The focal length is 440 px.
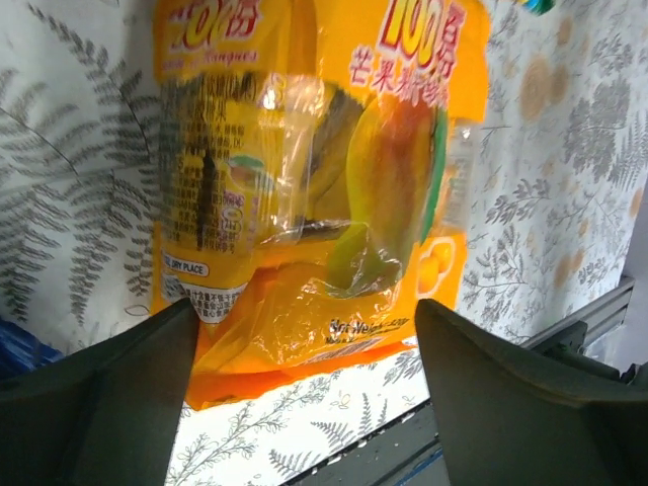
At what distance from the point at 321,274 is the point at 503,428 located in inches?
2.74

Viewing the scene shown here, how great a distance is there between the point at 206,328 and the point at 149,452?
0.037 metres

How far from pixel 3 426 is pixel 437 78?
0.161 meters

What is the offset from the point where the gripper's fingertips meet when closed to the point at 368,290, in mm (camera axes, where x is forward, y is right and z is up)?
(-1, 20, 4)

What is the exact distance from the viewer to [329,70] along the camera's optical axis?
0.399 feet

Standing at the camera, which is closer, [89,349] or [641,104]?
[89,349]

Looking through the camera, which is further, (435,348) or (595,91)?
(595,91)

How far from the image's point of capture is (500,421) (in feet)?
0.273

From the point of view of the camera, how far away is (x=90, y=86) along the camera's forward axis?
0.138 meters

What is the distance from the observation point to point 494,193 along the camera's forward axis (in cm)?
32.7

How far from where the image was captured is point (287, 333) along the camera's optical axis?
0.137 metres

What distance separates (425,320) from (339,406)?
0.152 metres

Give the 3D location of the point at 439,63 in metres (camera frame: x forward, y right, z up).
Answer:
(0.163, 0.043, 0.067)

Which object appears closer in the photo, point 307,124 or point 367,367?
point 307,124

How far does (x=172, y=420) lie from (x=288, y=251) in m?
0.056

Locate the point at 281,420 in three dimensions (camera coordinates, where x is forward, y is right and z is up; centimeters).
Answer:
(23.5, -2.3, -9.7)

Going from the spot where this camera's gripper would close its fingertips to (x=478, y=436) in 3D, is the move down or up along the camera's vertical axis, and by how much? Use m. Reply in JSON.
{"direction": "down", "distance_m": 0.022}

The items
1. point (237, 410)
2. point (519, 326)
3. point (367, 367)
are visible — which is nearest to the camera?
point (237, 410)

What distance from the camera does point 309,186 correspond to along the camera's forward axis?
0.126 meters

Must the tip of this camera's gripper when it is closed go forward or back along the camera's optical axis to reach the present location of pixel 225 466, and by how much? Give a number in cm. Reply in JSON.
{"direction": "forward", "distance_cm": 6.7}

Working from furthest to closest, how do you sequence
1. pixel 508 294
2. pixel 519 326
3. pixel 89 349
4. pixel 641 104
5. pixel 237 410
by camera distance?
pixel 641 104 > pixel 519 326 > pixel 508 294 > pixel 237 410 > pixel 89 349

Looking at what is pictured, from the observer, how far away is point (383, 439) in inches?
12.15

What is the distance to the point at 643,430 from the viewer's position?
49mm

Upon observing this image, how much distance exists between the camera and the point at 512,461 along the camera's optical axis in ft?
0.257

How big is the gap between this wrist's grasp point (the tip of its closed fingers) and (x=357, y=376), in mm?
139

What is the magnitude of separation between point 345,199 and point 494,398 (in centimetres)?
7.0

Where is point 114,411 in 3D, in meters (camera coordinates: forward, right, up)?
(0.083, -0.041, -0.033)
